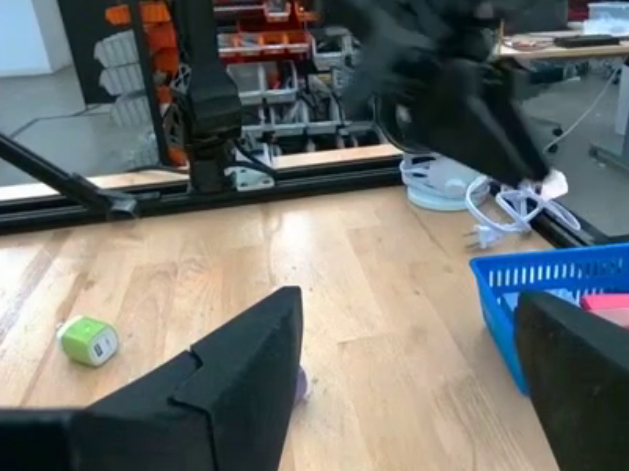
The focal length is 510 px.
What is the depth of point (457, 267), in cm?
51.6
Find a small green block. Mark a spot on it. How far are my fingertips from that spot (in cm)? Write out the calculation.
Where the fingertips would meet: at (405, 302), depth ≈ 10.9 cm
Small green block: at (88, 344), depth ≈ 39.4 cm
Forward = object depth - fingertip depth = 39.4 - 10.9 = 28.5 cm
Right of the fingertips ≈ -21.9 cm
Down from the fingertips ≈ 8.2 cm
Straight-line distance = √(forward² + right² + down²) = √(28.5² + (-21.9)² + 8.2²) = 36.9 cm
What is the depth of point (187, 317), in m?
0.46
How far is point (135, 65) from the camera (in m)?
2.48
